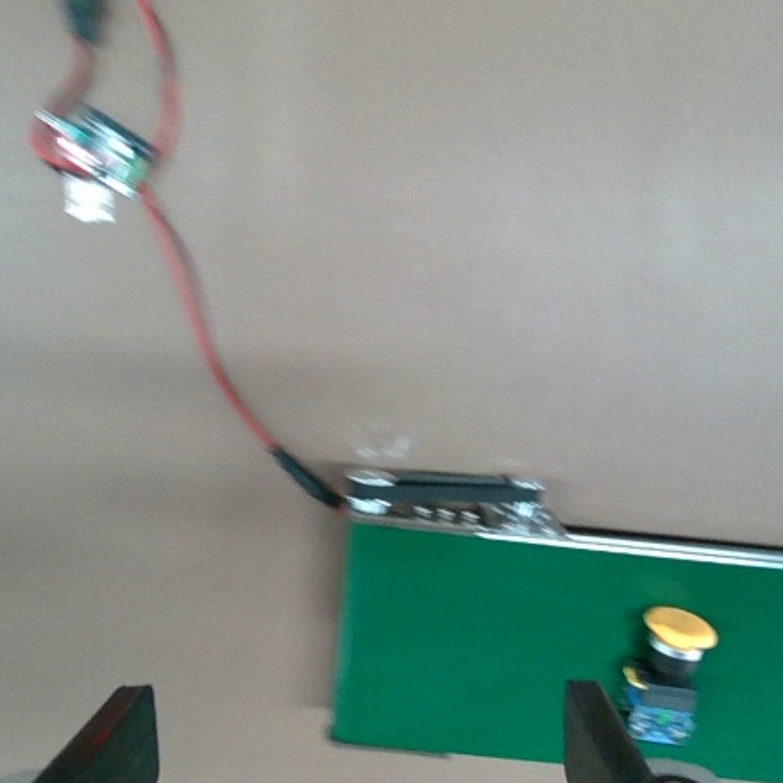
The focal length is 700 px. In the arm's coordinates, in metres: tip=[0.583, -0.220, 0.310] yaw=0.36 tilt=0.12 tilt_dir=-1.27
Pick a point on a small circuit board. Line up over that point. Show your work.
Small circuit board: at (93, 142)
Spot straight below the gripper: (396, 429)
Gap right in the image ~ -0.184 m
Gap up in the image ~ 0.188 m
Image right, in the arm's axes = (cos(yaw), sin(yaw)) = (cos(0.36), sin(0.36)) = (0.936, 0.352)
Image up, in the arm's axes = (-sin(yaw), cos(yaw)) = (-0.352, 0.936)
Move = gap right * image right + gap up * image up = -0.184 * (0.936, 0.352) + 0.188 * (-0.352, 0.936) = (-0.238, 0.111) m
Goal = tip + move = (0.583, -0.220) + (-0.238, 0.111) = (0.345, -0.109) m
Length of the move = sqrt((-0.238)**2 + 0.111**2) = 0.263 m
Lined up before moving (within 0.02 m)? 0.263 >= 0.02, so no
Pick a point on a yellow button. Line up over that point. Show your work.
Yellow button: at (678, 630)
Spot straight below the gripper: (396, 429)
Gap right in the image ~ 0.171 m
Gap up in the image ~ -0.109 m
Image right, in the arm's axes = (cos(yaw), sin(yaw)) = (cos(0.36), sin(0.36)) = (0.936, 0.352)
Image up, in the arm's axes = (-sin(yaw), cos(yaw)) = (-0.352, 0.936)
Move = gap right * image right + gap up * image up = 0.171 * (0.936, 0.352) + (-0.109) * (-0.352, 0.936) = (0.198, -0.042) m
Goal = tip + move = (0.583, -0.220) + (0.198, -0.042) = (0.781, -0.262) m
Length of the move = sqrt(0.198**2 + (-0.042)**2) = 0.202 m
Lined up before moving (within 0.02 m)? 0.202 >= 0.02, so no
